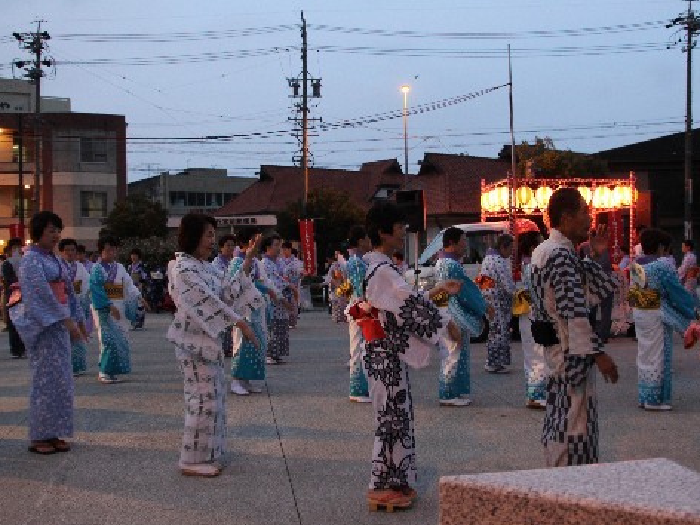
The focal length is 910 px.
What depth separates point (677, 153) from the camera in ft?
119

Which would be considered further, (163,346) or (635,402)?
(163,346)

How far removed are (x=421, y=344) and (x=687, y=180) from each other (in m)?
24.8

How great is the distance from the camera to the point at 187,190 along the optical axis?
54766 millimetres

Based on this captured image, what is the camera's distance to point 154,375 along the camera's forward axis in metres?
11.1

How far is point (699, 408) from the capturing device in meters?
8.13

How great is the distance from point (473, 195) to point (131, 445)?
31508 mm

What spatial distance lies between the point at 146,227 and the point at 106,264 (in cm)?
2765

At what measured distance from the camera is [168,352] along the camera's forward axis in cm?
1410

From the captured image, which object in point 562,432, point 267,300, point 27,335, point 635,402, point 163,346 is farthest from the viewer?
point 163,346

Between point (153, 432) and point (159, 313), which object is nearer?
point (153, 432)

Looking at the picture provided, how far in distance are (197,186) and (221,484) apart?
50.5 metres

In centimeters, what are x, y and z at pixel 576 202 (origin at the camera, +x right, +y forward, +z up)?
(122, 486, 32)

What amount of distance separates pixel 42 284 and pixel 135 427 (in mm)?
1663

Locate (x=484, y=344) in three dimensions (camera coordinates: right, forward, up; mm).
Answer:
(2166, 14577, -1328)

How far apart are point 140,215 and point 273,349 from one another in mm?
27007

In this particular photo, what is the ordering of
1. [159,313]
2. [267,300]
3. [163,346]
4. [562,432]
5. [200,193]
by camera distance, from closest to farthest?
[562,432], [267,300], [163,346], [159,313], [200,193]

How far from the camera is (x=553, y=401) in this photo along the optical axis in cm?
479

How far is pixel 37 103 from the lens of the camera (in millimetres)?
30980

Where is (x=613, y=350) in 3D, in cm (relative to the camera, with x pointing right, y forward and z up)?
(384, 1314, -129)

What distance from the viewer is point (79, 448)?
688 centimetres

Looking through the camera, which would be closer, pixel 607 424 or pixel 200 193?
pixel 607 424

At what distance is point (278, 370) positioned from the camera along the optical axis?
38.0 feet
